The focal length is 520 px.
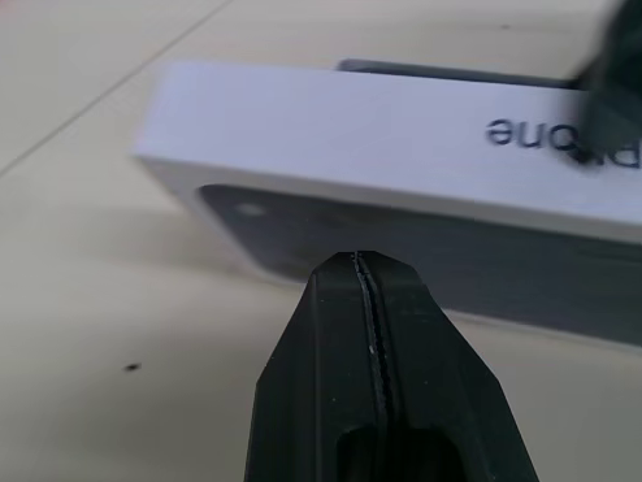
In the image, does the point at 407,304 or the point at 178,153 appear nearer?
the point at 407,304

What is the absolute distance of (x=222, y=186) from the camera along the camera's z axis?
12.4cm

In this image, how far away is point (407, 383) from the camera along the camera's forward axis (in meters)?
0.062

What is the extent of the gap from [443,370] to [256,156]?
0.216 ft

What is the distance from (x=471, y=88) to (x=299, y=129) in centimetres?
3.6

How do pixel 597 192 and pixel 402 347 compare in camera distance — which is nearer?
pixel 402 347

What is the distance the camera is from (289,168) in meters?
0.109

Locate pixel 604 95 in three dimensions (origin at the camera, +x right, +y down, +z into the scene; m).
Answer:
(0.054, -0.028, 0.097)

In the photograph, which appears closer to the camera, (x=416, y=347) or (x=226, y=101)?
(x=416, y=347)

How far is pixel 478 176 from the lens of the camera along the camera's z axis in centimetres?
10.1

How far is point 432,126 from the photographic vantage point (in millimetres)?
104

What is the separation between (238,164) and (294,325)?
0.051m

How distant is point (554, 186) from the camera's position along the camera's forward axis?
9.9cm

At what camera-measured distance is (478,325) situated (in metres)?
0.164

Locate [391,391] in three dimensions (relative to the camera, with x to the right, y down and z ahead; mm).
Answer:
(8, 18, 62)

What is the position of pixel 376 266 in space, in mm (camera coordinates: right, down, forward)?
(9, 4, 84)

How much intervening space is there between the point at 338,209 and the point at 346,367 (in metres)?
0.056

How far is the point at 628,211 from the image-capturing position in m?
0.097

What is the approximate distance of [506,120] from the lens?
0.102 m
